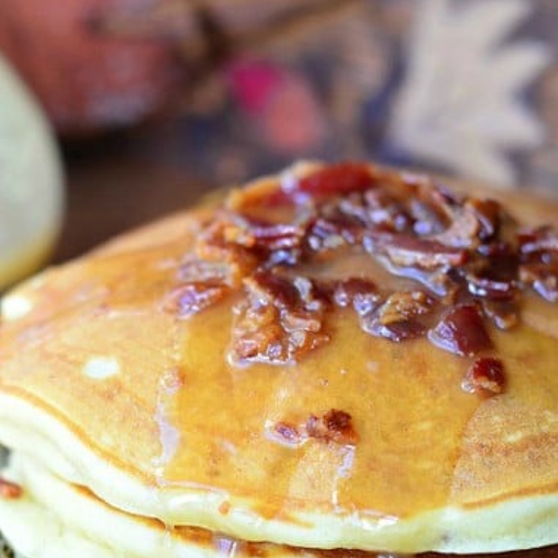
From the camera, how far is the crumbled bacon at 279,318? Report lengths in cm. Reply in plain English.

Along the camera's viewing axis, the crumbled bacon at 279,318 is 37.7 cm out.

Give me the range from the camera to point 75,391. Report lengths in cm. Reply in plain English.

The distance from the camera to point 75,391 is 37.9 cm.

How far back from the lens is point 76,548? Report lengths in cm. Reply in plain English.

The photo places point 76,548 at a depth of 37.9 cm.

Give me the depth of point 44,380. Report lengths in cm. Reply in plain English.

The distance between the lens and point 44,380 is 38.5 cm.

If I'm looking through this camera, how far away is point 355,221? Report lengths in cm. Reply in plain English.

The depth at point 355,221 is 40.9 cm.

